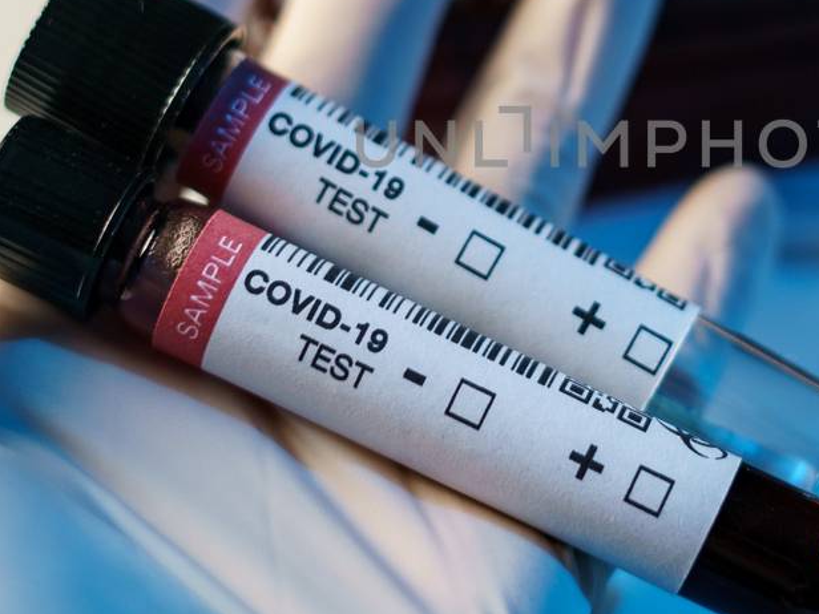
### How long is the barcode on label near (475, 190) in reality? A rough figure will do.
5 cm.

### How far from the camera would you say the black tube cap near (115, 56) is? A rough figure will do.
27 cm.

